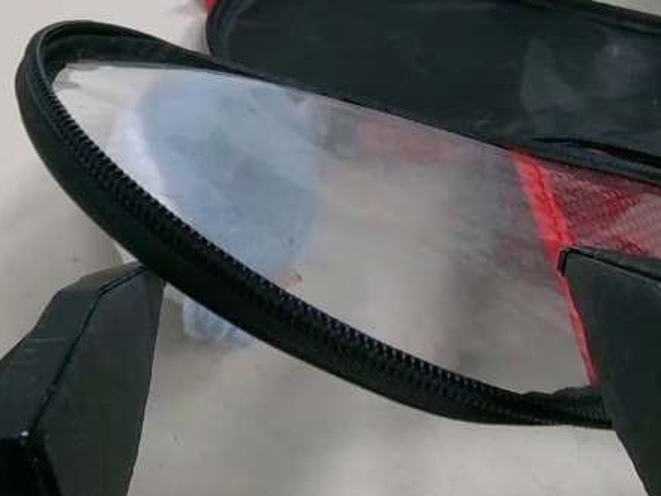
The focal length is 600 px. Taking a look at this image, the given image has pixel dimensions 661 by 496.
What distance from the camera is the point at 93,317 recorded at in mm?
74

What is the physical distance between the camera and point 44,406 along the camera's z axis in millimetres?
61

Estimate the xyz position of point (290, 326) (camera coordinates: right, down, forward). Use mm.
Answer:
(-6, 12, 93)

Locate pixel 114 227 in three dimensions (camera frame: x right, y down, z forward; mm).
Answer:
(-33, -3, 89)

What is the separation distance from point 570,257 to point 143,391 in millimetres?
76

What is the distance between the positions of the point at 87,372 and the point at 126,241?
0.03 m

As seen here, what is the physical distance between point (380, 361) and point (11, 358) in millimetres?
51

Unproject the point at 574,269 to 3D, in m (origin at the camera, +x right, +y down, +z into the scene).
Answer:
(0.042, 0.004, 0.105)

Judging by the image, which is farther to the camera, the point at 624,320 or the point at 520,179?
the point at 520,179

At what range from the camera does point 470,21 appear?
27.8 cm

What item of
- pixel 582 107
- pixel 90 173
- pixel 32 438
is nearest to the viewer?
pixel 32 438

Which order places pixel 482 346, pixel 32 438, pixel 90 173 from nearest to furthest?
1. pixel 32 438
2. pixel 90 173
3. pixel 482 346

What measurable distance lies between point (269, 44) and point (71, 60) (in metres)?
0.14

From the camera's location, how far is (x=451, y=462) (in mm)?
153

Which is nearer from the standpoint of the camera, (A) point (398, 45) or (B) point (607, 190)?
(B) point (607, 190)

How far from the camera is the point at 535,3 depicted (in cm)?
28.9

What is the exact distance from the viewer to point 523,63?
0.26 m

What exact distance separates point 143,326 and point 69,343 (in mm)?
26

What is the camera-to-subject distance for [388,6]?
0.909 feet

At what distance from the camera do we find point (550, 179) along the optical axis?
0.604 feet

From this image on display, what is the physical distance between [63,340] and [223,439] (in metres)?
0.09

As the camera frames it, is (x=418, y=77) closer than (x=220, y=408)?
No

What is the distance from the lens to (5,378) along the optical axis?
0.06 meters
